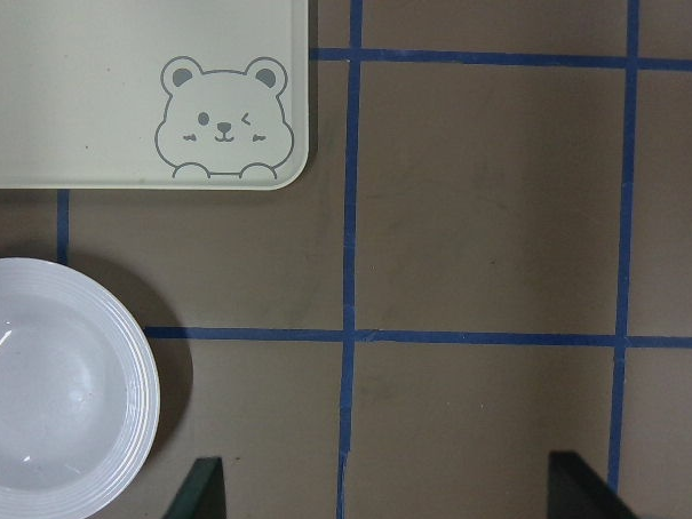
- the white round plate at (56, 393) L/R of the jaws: left
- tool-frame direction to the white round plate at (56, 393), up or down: down
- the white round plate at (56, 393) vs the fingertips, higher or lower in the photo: higher
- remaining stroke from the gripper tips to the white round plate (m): 0.280
